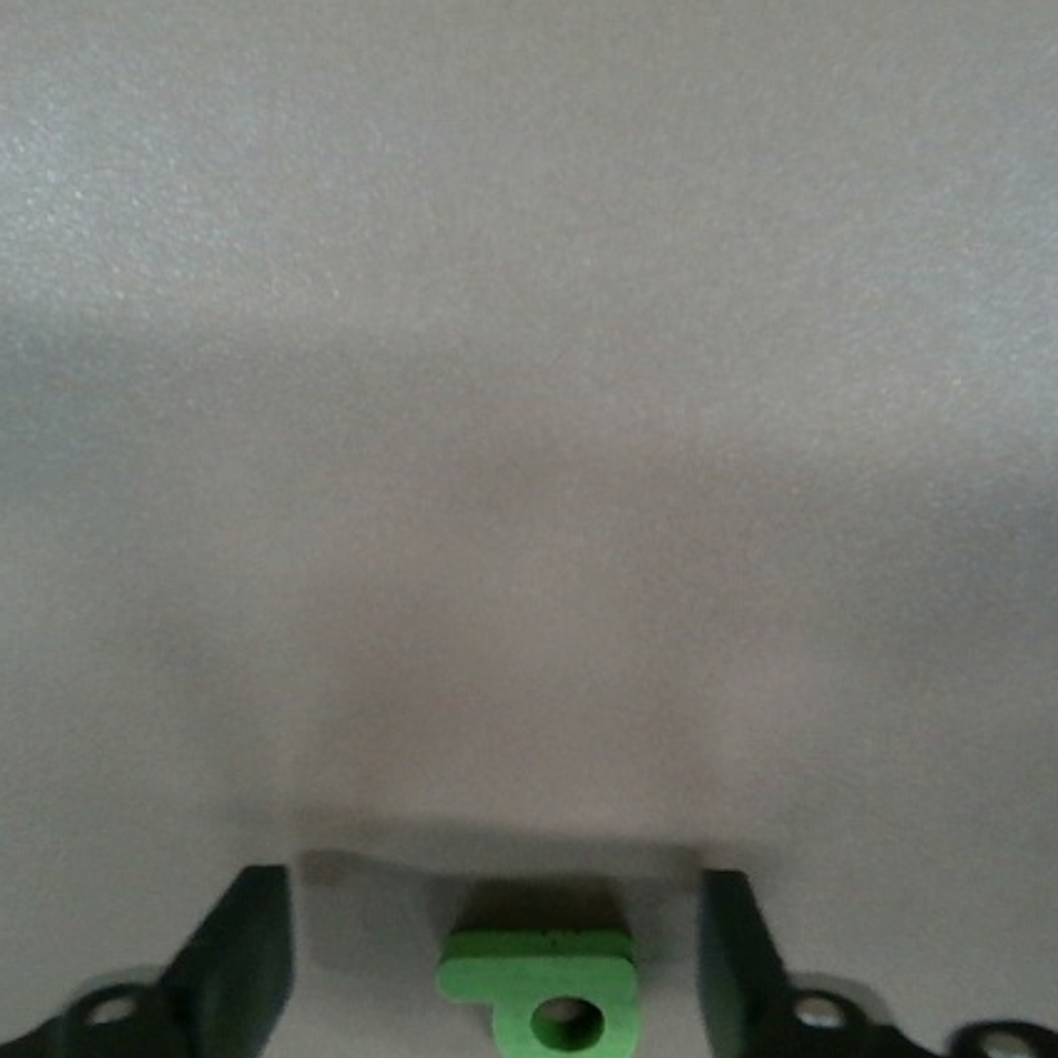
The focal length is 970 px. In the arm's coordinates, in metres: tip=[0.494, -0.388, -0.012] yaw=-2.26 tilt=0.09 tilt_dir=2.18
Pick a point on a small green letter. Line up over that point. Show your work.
Small green letter: pixel (543, 997)
Spot straight below the gripper: (492, 945)
Error right in the picture ≈ 0.009 m
Error up in the picture ≈ -0.002 m
Picture right, in the arm's axes = (cos(yaw), sin(yaw)) = (cos(-2.26), sin(-2.26)) = (-0.636, -0.772)
Picture up, in the arm's axes = (-sin(yaw), cos(yaw)) = (0.772, -0.636)
Move = error right * picture right + error up * picture up = 0.009 * (-0.636, -0.772) + (-0.002) * (0.772, -0.636) = (-0.007, -0.006) m
New position = tip + move = (0.494, -0.388) + (-0.007, -0.006) = (0.487, -0.394) m
Length of the move = sqrt((-0.007)^2 + (-0.006)^2) = 0.009 m
Lined up before moving (within 0.02 m)? 0.009 < 0.02, so yes
